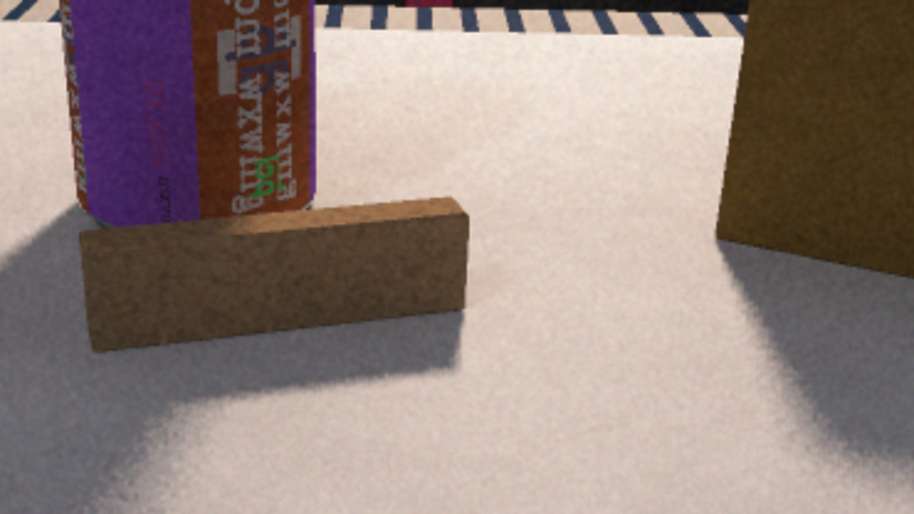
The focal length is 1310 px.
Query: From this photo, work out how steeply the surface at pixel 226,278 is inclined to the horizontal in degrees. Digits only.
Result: 90
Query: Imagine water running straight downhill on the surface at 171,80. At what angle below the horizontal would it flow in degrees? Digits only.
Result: 90
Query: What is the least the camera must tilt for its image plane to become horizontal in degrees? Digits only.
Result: 65
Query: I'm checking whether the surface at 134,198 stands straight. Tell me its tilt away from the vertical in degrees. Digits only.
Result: 0
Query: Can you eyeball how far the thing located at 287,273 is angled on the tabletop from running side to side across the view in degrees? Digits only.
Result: 19
